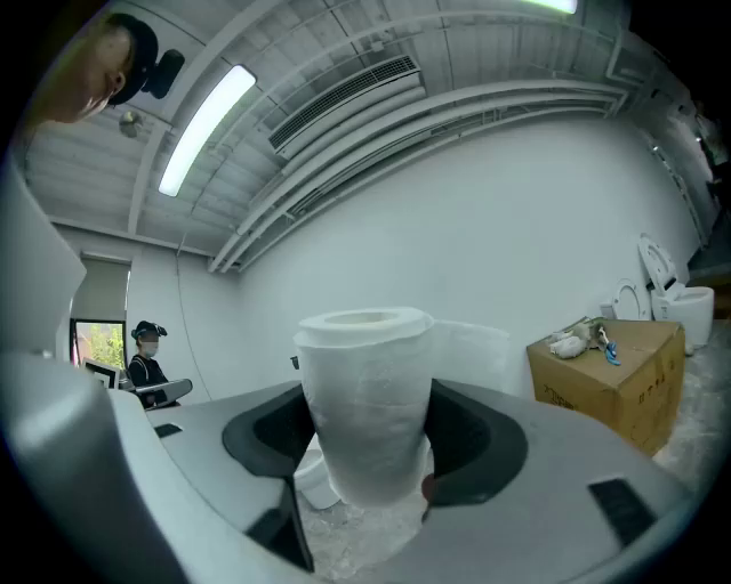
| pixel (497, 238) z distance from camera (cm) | 113 |
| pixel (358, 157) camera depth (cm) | 131 |
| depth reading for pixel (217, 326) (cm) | 194 |
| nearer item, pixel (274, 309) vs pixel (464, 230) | pixel (464, 230) |
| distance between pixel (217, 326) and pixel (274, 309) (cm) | 96 |
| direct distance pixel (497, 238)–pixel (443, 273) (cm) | 52 |
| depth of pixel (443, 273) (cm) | 129 |
